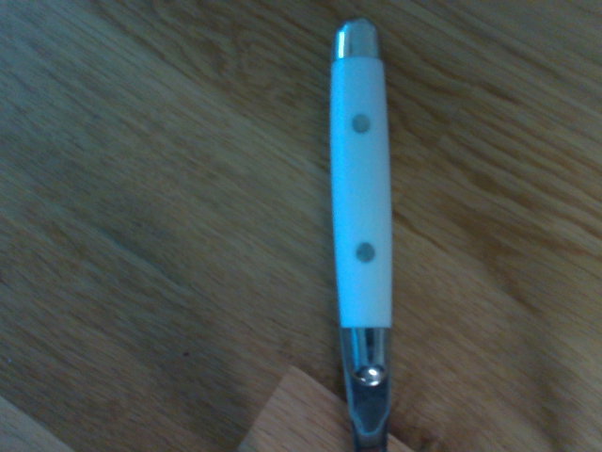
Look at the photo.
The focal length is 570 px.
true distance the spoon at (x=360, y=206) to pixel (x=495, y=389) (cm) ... 6.4
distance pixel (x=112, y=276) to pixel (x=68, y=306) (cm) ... 1.4
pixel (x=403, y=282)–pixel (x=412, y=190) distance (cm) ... 2.7
